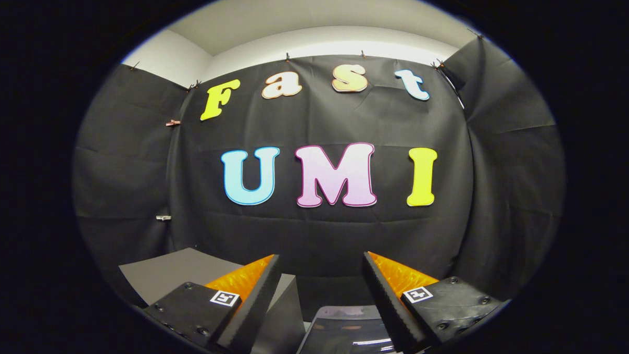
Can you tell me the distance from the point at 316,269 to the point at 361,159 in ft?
2.138

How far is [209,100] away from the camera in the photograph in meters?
0.968

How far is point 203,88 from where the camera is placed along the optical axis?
1.018 m

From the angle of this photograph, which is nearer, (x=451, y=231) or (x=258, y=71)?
(x=451, y=231)

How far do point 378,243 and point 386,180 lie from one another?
345 mm

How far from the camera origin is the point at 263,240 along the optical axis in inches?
31.43

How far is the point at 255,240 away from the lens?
805mm

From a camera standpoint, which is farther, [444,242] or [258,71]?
[258,71]

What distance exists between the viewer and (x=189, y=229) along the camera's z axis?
3.022 ft

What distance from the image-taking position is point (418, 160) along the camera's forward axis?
28.17 inches

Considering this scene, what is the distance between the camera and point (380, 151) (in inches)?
29.59

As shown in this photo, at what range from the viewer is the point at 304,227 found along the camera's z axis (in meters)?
0.770

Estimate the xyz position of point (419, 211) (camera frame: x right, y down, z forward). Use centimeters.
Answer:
(50.4, 18.7, 69.4)

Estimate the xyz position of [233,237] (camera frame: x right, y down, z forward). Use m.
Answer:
(-0.462, 0.383, 0.831)

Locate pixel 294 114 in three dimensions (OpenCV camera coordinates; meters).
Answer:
(-0.106, -0.374, 0.832)

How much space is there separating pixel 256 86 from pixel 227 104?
0.770ft

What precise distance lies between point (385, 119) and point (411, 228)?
0.627 meters

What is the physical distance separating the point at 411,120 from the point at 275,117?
716 millimetres

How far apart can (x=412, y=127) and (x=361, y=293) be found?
1.025 metres

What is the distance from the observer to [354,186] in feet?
2.460
